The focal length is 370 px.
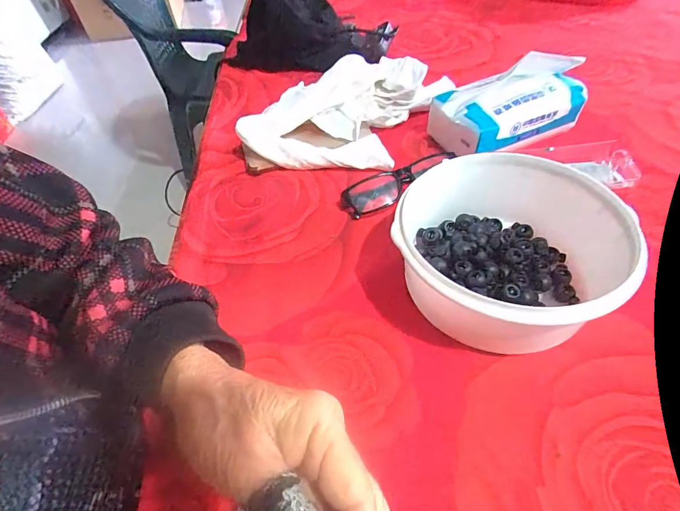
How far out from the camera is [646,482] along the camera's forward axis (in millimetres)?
224

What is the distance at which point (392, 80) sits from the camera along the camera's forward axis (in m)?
0.48

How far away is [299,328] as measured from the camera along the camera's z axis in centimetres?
31.3

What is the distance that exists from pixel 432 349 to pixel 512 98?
1.003 feet

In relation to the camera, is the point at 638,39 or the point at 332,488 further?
the point at 638,39

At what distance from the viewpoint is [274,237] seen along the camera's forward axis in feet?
1.23

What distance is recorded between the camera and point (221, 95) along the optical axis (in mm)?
596

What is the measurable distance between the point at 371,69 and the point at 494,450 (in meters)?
0.45

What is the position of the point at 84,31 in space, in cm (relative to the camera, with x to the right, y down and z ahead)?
(-148.7, -130.5, 217.6)

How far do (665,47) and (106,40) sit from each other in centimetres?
261.1

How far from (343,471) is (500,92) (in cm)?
42.9

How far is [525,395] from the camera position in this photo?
26.1 centimetres

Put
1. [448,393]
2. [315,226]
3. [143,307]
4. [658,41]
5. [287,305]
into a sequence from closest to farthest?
[143,307], [448,393], [287,305], [315,226], [658,41]

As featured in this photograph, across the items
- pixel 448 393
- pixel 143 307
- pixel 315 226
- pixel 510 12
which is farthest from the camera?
pixel 510 12

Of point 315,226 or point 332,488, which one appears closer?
point 332,488

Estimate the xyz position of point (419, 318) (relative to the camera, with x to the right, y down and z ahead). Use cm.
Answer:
(6.6, 5.2, 30.9)

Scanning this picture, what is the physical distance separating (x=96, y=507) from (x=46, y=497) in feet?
0.11

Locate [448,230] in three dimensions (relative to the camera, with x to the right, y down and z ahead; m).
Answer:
(0.104, -0.024, 0.357)

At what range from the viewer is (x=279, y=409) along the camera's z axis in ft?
0.57

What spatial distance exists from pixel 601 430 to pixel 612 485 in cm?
3.2

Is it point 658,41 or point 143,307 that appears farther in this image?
point 658,41

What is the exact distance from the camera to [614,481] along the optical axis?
227 millimetres

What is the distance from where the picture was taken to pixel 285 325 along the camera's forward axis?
316 mm
